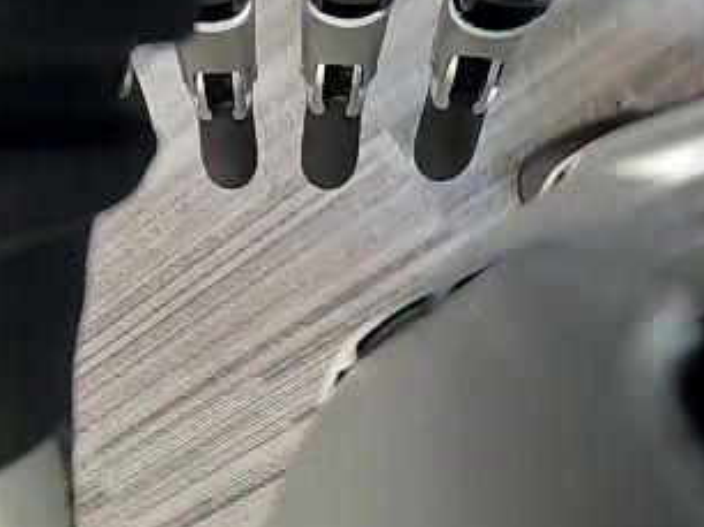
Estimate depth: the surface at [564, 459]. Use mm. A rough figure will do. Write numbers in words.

one hundred twenty-one millimetres

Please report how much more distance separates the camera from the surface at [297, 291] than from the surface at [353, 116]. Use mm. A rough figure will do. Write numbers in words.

four hundred one millimetres

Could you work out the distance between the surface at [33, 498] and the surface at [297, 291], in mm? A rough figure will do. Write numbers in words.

five hundred twenty millimetres

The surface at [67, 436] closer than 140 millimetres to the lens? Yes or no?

yes

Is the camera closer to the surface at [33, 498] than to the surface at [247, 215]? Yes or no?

yes

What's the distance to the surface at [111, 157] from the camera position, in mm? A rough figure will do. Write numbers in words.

sixty millimetres

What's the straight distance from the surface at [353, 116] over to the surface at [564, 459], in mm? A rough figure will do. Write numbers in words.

one hundred seven millimetres

